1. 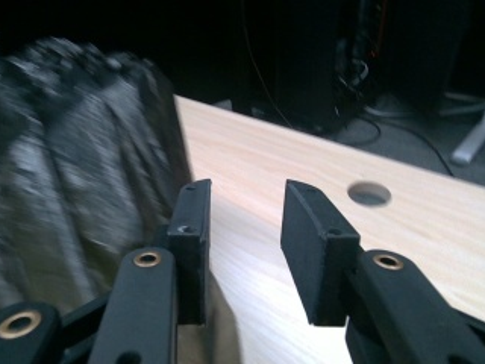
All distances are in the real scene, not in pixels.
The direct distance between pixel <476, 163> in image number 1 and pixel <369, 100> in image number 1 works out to 0.64 metres.
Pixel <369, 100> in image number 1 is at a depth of 1.96 metres.
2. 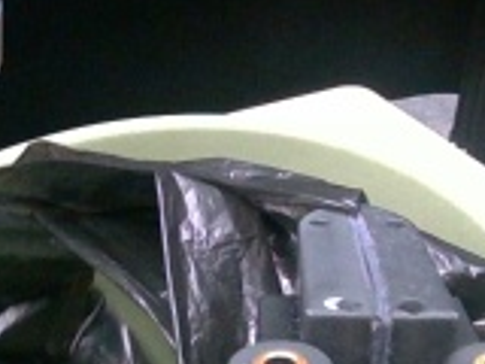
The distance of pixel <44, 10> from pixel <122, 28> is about 0.14 metres.
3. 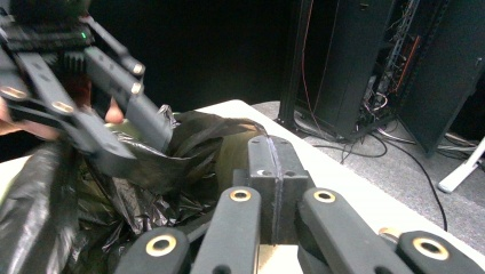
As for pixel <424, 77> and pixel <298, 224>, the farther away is pixel <424, 77>.
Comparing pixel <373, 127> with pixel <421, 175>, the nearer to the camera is pixel <421, 175>.
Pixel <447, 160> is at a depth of 1.66 metres.
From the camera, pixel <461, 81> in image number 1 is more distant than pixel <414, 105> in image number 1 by 0.27 metres.
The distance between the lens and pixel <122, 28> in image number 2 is 1.26 metres.
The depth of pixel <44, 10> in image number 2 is 1.18 metres.
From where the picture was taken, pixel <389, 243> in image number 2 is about 0.09 metres away.
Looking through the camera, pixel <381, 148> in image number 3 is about 1.75 metres away.
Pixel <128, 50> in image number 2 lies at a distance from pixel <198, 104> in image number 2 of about 0.19 metres.
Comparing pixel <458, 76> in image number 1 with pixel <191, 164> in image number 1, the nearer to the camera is pixel <191, 164> in image number 1.
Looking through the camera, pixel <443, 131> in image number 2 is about 1.70 metres away.
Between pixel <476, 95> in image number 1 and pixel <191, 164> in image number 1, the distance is 2.11 metres.
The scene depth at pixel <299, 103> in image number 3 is 1.78 metres.
